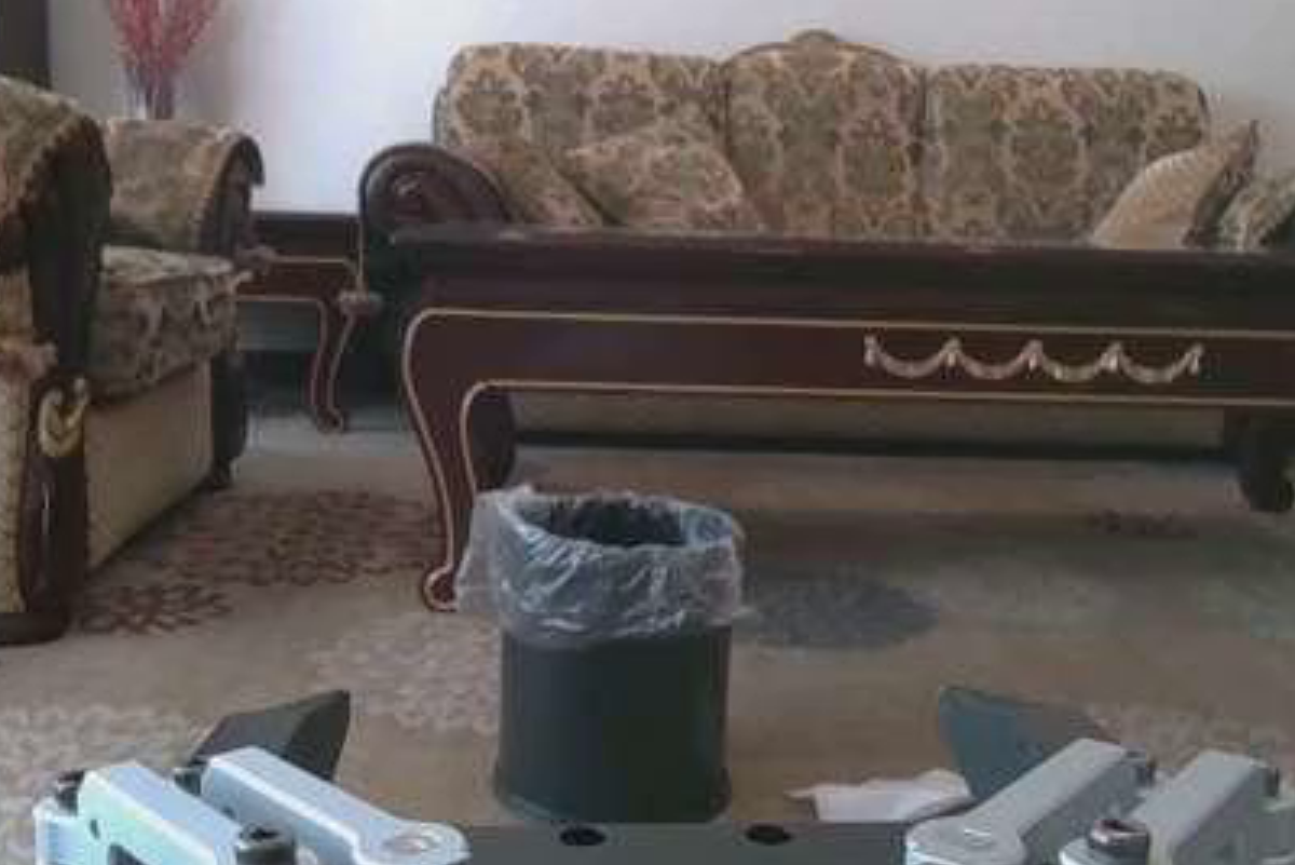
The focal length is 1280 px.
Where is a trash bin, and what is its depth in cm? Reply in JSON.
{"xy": [610, 591], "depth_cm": 107.9}
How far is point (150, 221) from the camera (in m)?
2.15
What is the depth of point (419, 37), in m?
3.64
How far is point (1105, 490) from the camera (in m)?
2.61
